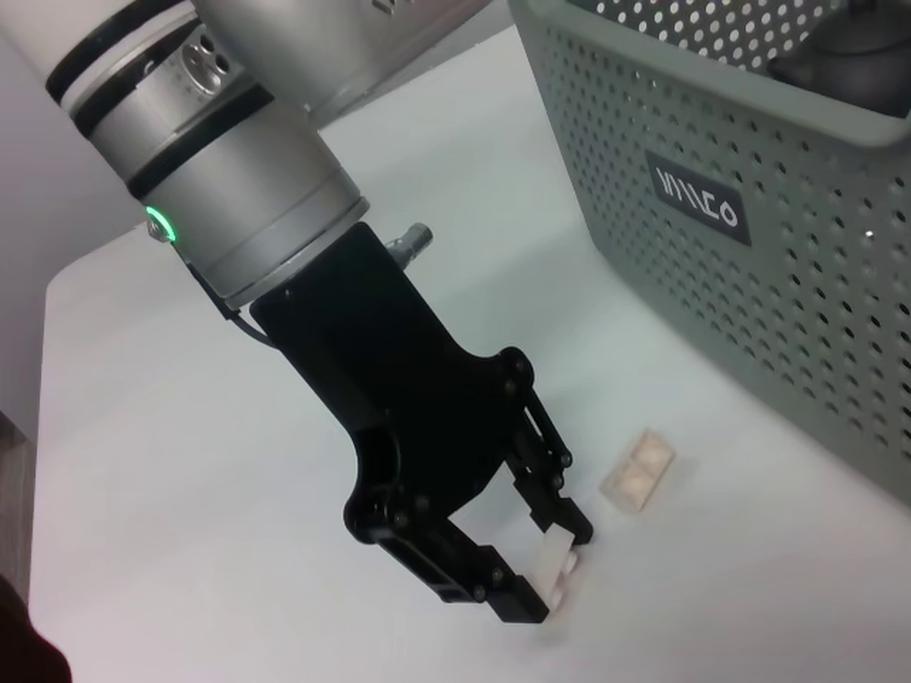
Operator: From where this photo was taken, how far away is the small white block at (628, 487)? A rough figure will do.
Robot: 34 cm
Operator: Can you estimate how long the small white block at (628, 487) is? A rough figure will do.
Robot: 3 cm
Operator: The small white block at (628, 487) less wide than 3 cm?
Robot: Yes
